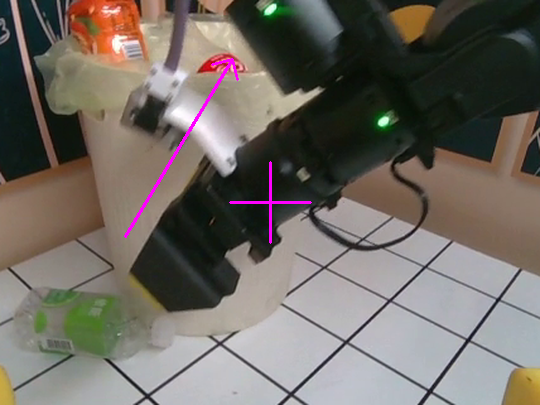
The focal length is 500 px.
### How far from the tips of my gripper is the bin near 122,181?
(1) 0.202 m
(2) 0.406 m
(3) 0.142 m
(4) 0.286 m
2

